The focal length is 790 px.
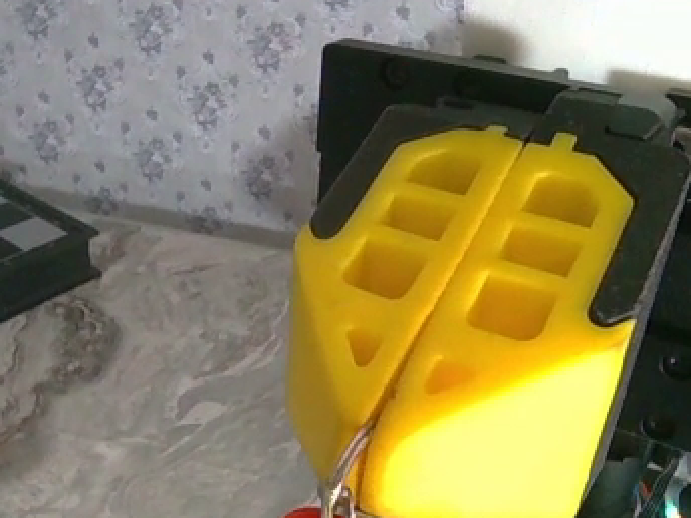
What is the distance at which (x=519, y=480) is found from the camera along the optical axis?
0.11 metres

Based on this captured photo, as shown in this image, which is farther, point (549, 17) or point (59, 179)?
point (59, 179)

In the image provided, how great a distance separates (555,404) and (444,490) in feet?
0.06

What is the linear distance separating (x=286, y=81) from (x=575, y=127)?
62.7 cm

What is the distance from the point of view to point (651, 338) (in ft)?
0.52

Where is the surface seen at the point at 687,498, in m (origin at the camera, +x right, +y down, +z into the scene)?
(0.223, 0.157, 0.515)

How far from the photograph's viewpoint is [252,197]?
80.3 centimetres

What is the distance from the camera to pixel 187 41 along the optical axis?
2.421 feet

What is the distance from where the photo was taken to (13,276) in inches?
23.25

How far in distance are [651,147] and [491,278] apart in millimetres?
39

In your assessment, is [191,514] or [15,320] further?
[15,320]

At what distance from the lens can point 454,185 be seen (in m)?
0.13

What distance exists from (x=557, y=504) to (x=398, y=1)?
24.73 inches

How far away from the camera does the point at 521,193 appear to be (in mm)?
123

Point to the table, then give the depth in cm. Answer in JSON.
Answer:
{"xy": [123, 400], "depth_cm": 53.2}

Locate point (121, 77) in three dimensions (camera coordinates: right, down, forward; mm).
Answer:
(-219, -177, 767)

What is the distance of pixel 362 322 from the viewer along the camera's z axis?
0.11m

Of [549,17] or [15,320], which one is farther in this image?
[15,320]
